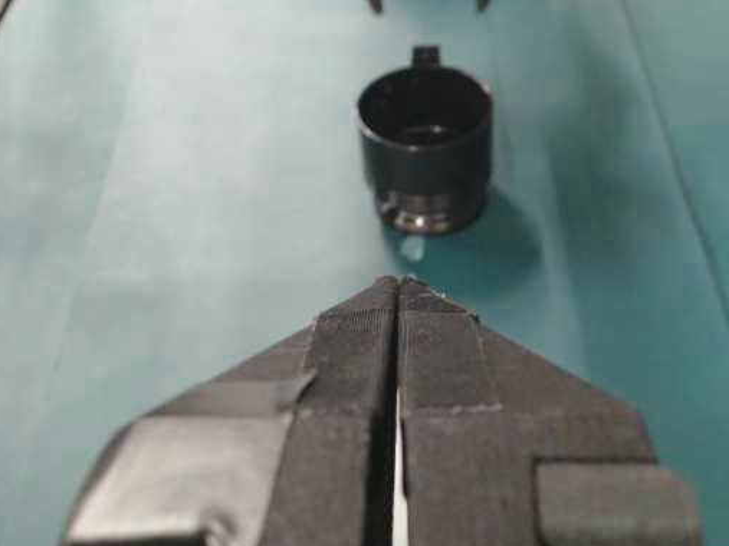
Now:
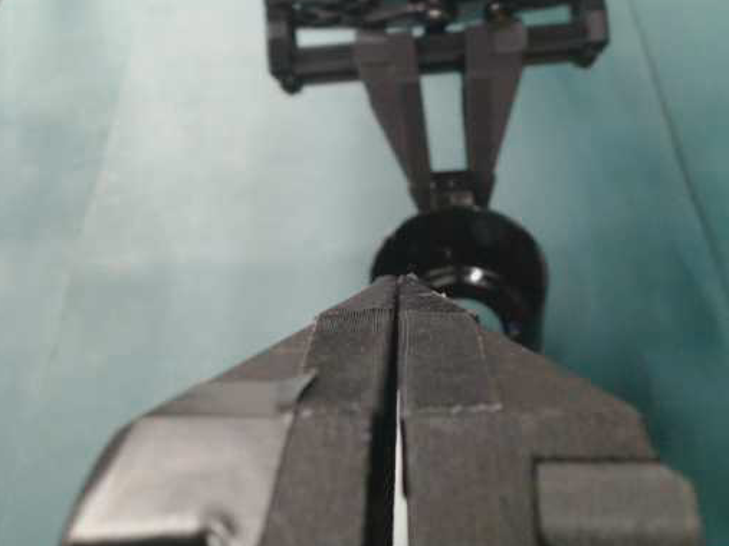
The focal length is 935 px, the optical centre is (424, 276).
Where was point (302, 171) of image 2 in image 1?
[304, 185]
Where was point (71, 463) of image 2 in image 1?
[73, 474]
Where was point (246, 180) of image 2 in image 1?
[248, 193]
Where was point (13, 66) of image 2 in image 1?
[19, 81]
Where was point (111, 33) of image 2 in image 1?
[116, 48]
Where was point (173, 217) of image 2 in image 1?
[176, 230]
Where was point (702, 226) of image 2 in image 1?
[700, 239]
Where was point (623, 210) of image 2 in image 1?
[622, 223]
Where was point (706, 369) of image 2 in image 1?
[704, 382]
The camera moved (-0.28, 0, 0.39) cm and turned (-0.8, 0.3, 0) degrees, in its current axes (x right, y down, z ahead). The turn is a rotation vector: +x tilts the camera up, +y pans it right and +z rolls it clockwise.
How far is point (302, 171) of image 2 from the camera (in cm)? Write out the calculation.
Same point in image 1: (304, 185)
Lens distortion: small
Without the rotation = (304, 185) rotated by (0.8, -0.3, 0) degrees = (299, 172)
Parallax in x = 299 - 302 = -3 px, too small to triangulate
Depth by eye ≈ 54.2 cm
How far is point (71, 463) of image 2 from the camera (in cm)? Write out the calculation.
Same point in image 1: (73, 474)
Lens distortion: small
Without the rotation = (73, 474) rotated by (0.8, -0.3, 0) degrees = (68, 461)
Parallax in x = 68 - 71 = -3 px, too small to triangulate
Depth by eye ≈ 42.1 cm
